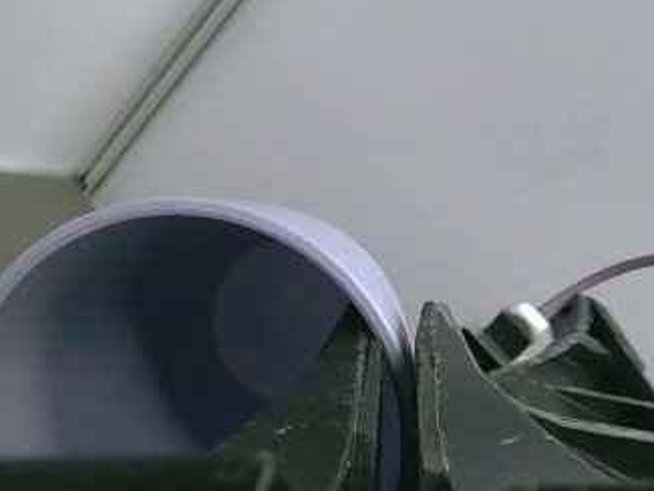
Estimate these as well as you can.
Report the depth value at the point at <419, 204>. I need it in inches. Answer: 33.0 in
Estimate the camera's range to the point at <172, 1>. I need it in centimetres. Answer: 92.1 cm
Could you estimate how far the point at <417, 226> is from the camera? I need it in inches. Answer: 33.0 in
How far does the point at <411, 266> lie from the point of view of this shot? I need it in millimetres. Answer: 843 mm
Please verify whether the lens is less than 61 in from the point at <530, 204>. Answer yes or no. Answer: yes
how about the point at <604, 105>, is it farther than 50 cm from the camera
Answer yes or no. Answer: yes
